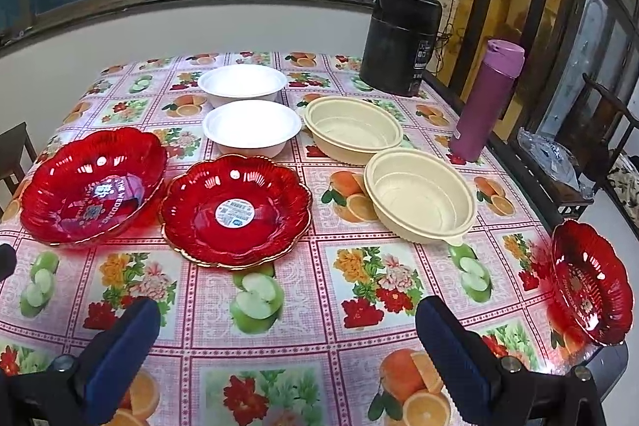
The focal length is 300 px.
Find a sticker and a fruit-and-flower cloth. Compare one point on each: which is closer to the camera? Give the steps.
Sticker: pixel (236, 211), depth: about 33.6 cm
Fruit-and-flower cloth: pixel (286, 401), depth: about 20.7 cm
Compare the depths: 20.7 < 33.6
Answer: fruit-and-flower cloth
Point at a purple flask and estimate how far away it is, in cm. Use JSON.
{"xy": [485, 101], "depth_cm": 39.2}
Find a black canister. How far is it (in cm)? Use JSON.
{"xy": [402, 42], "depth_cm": 52.4}
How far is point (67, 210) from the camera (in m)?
0.31
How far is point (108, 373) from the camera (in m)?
0.07
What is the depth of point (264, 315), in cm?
25.7
